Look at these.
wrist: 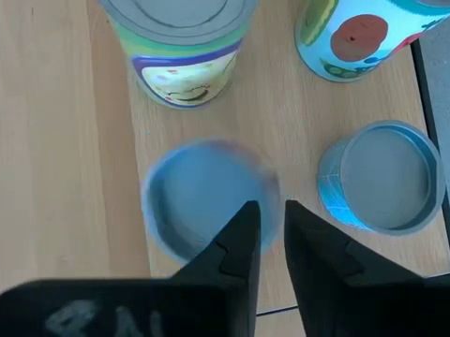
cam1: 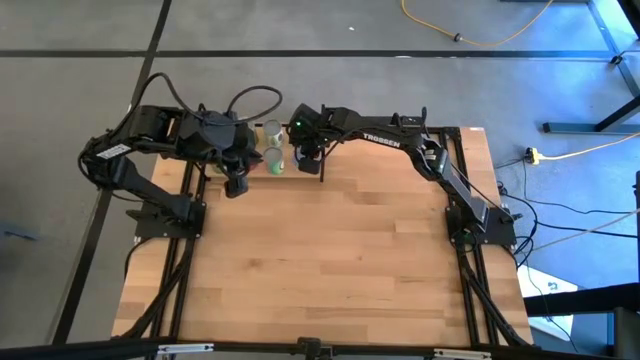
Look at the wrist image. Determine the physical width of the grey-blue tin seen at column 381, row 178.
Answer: 6.9 cm.
